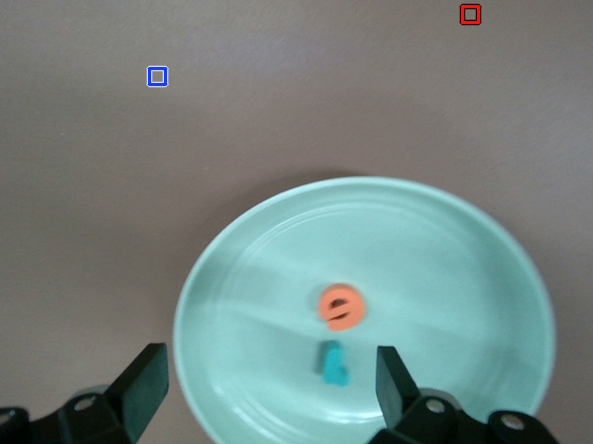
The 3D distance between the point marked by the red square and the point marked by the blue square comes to 15.9 cm.
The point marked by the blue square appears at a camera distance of 18.8 cm.
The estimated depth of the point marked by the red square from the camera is 17.0 cm.
